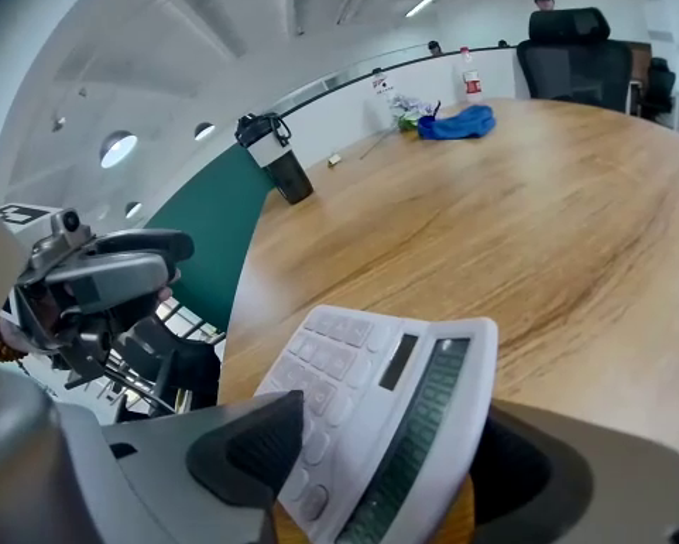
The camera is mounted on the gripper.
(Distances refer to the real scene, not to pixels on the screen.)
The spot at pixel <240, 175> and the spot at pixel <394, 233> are 80.8 cm apart.
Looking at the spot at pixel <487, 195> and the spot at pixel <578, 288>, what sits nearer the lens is the spot at pixel <578, 288>.
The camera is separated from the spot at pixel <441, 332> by 8.2 cm.
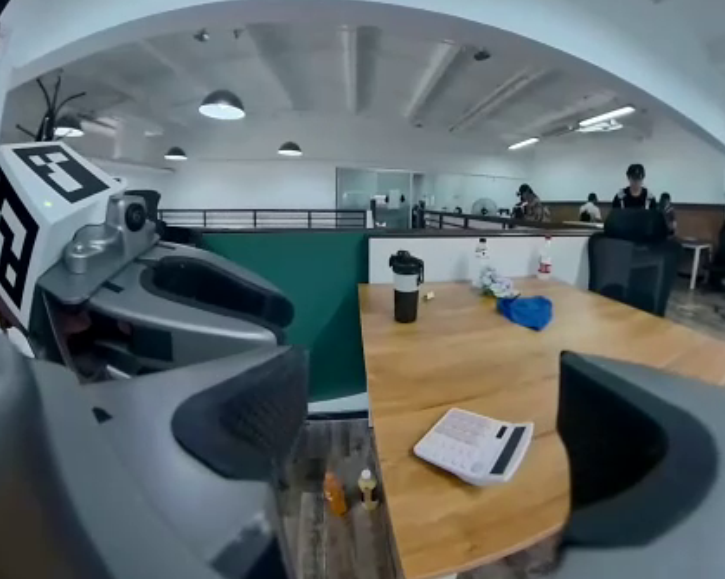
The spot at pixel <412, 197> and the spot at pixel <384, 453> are 662.4 cm apart.
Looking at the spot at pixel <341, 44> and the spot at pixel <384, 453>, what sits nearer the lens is the spot at pixel <384, 453>.
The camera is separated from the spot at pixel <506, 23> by 79.1 cm.
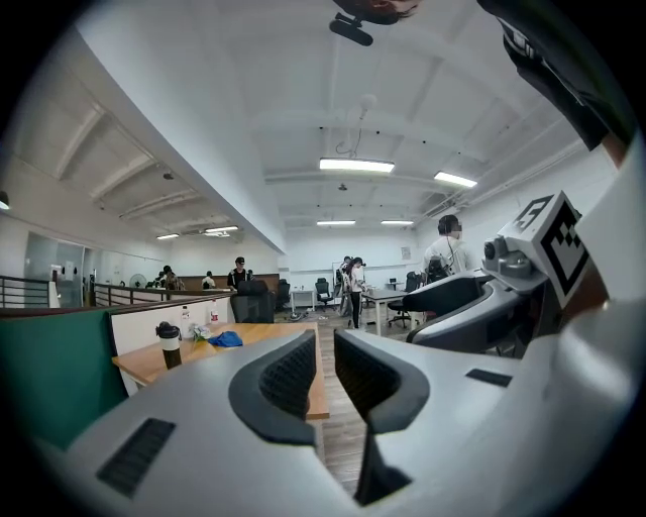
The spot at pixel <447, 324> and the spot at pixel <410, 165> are 413.4 cm apart.
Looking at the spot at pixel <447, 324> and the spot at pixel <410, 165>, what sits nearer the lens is the spot at pixel <447, 324>.
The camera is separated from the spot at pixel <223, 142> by 140.5 cm.
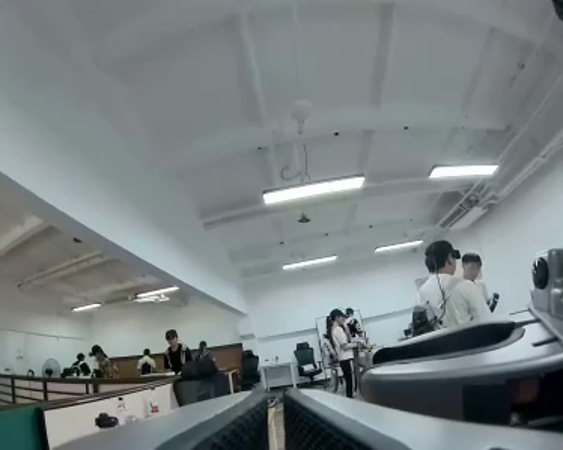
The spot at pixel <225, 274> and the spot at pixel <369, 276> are 370.8 cm apart.
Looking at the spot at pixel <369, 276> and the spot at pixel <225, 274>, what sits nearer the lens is the spot at pixel <225, 274>.
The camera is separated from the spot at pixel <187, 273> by 278.9 cm.
